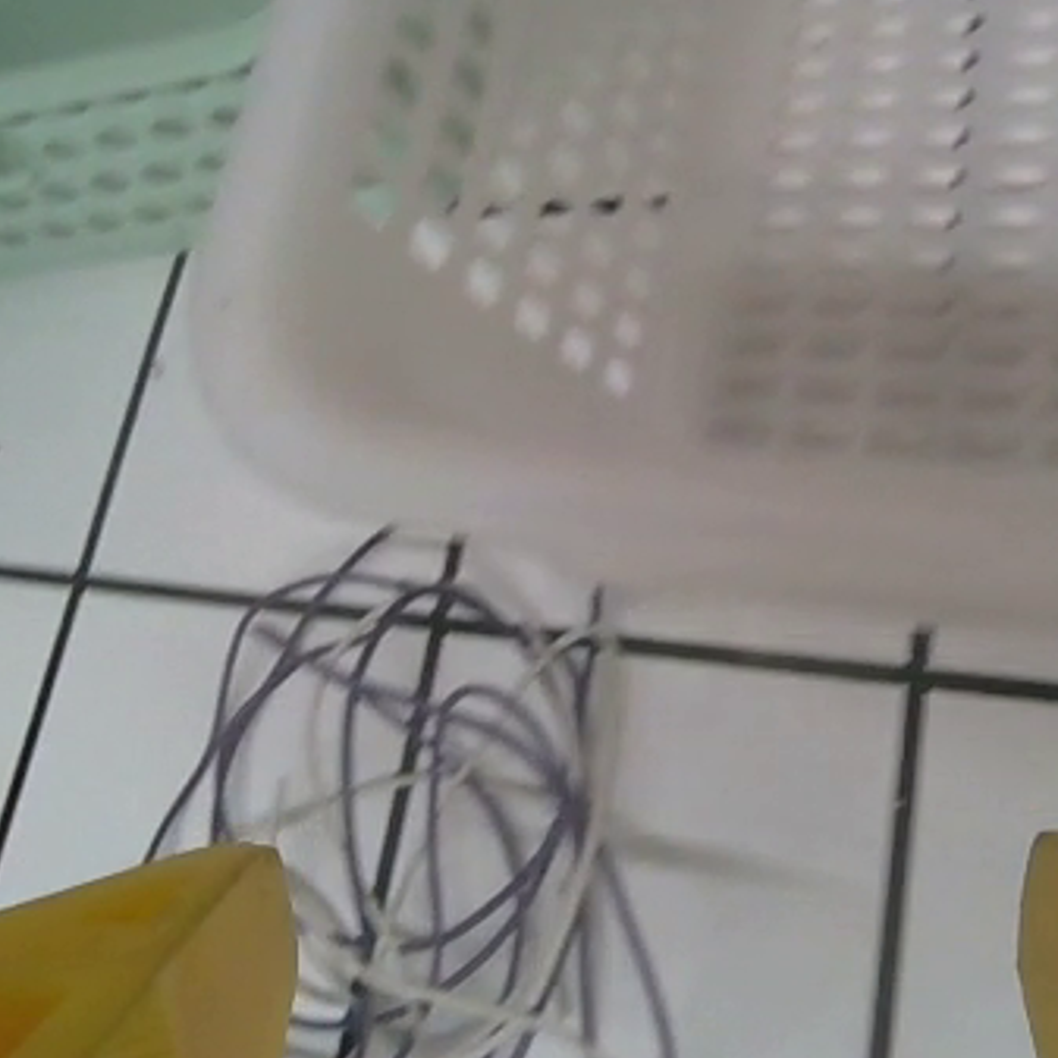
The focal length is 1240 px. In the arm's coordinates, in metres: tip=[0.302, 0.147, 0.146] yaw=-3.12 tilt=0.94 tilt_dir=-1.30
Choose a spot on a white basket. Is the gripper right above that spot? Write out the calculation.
White basket: pixel (987, 152)
Going straight down, the gripper lands at: (910, 962)
Offset right in the picture ~ 0.034 m
Offset up in the picture ~ 0.154 m
Picture right, in the arm's axes = (cos(yaw), sin(yaw)) = (cos(-3.12), sin(-3.12)) = (-1.000, -0.022)
Picture up, in the arm's axes = (-sin(yaw), cos(yaw)) = (0.022, -1.000)
Move = offset right * picture right + offset up * picture up = 0.034 * (-1.000, -0.022) + 0.154 * (0.022, -1.000) = (-0.031, -0.155) m
New position = tip + move = (0.302, 0.147) + (-0.031, -0.155) = (0.271, -0.008) m
Length of the move = sqrt((-0.031)**2 + (-0.155)**2) = 0.158 m
Lined up (within 0.02 m)? 0.158 >= 0.02, so no
